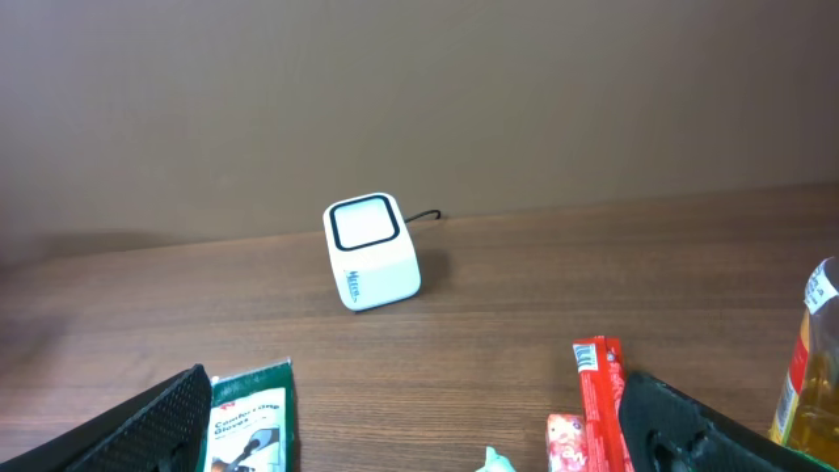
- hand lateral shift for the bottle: 18 cm right.
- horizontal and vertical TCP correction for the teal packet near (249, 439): 13 cm left; 21 cm down.
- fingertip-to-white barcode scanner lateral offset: 5 cm left.
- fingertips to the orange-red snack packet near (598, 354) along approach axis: 16 cm.
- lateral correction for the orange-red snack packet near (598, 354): Right.
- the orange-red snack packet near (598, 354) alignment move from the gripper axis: 13 cm right; 13 cm down.
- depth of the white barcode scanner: 47 cm.
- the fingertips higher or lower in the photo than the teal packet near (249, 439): Higher.
